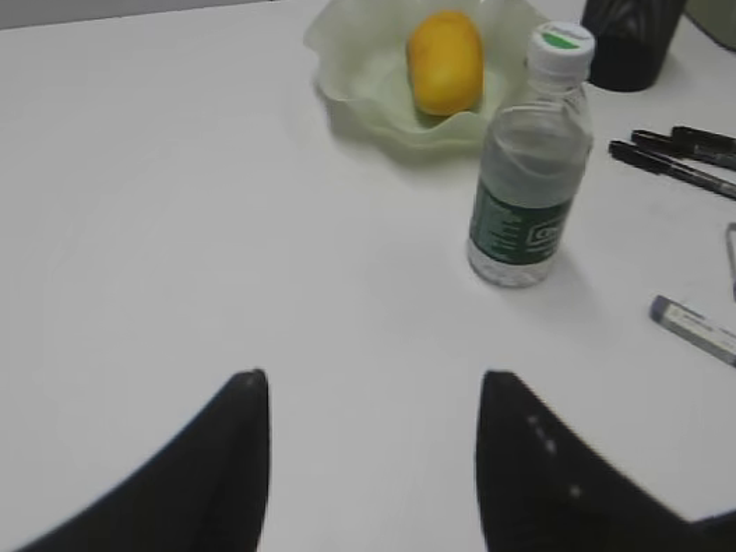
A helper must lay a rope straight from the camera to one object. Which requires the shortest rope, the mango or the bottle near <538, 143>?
the bottle
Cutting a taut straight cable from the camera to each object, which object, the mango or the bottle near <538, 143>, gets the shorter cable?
the bottle
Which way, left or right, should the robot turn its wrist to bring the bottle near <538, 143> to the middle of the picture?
right
